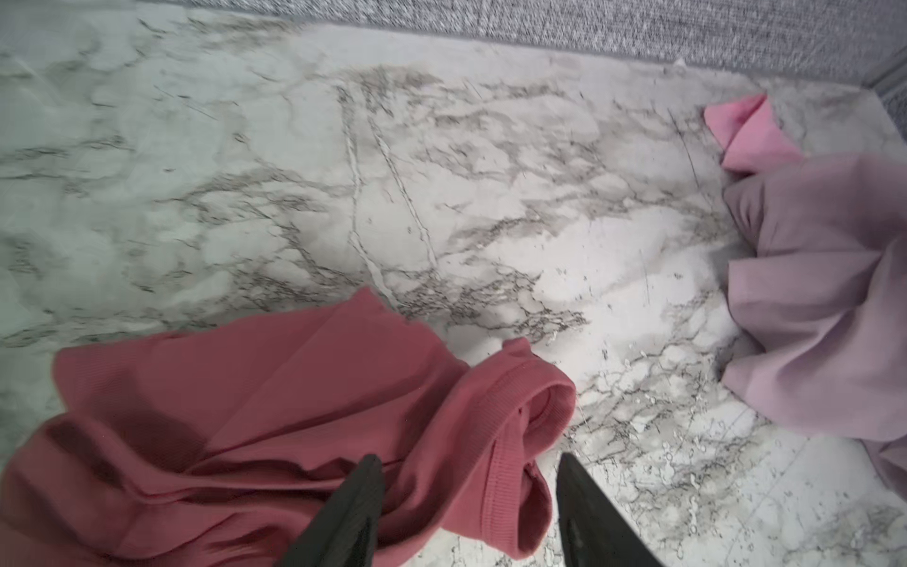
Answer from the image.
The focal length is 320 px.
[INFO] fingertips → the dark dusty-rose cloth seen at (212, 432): 16.9 centimetres
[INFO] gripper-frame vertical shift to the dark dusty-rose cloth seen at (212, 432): down by 6.0 centimetres
